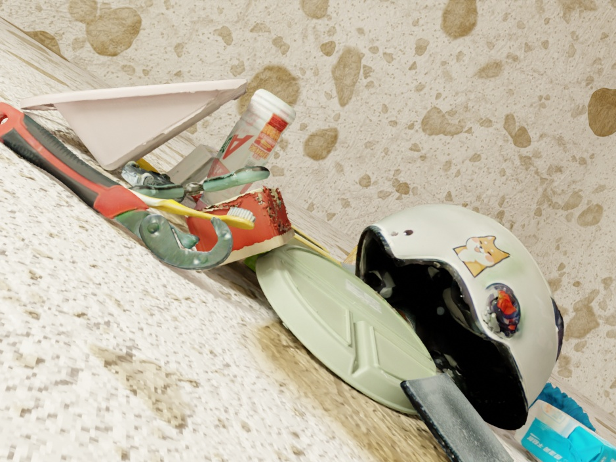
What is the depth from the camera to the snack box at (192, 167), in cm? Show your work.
Opposite edges: (175, 183), (215, 149)
Actual size across the line of sight ≈ 8.0 cm
Apparent size = √((215 - 175)² + (183 - 149)²) = 52 px
Focal length ≈ 600 px
Distance = focal length × actual size / apparent size = 600 × 8.0 / 52 = 92.3 cm
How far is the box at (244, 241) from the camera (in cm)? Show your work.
Opposite edges: (195, 246), (286, 212)
Actual size across the line of sight ≈ 10.3 cm
Apparent size = √((286 - 195)² + (246 - 212)²) = 97 px
Distance = focal length × actual size / apparent size = 600 × 10.3 / 97 = 63.7 cm
